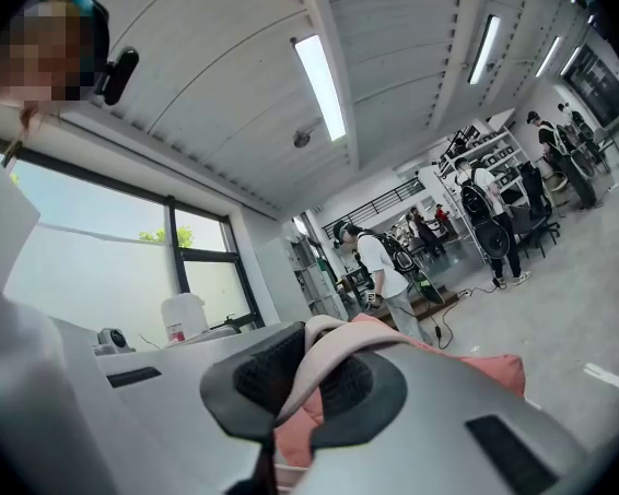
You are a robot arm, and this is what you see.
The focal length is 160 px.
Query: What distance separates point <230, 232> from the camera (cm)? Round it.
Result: 239cm
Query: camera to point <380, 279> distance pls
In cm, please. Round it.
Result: 132cm
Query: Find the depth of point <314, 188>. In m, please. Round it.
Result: 3.28m
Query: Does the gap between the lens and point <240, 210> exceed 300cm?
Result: no
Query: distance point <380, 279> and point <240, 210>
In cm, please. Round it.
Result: 213cm
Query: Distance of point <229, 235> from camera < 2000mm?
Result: no
